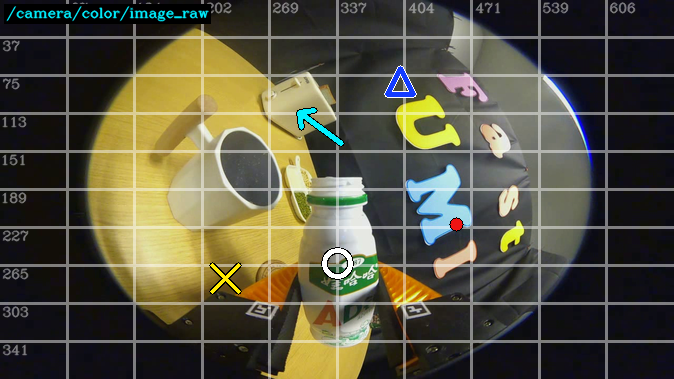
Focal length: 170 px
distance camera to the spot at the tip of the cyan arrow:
39.4 centimeters
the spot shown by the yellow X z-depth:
12.6 centimeters
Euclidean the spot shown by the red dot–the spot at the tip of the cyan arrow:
77.5 centimeters
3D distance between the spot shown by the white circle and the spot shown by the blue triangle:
89.8 centimeters
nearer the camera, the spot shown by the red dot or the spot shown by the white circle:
the spot shown by the white circle
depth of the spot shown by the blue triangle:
61.1 centimeters
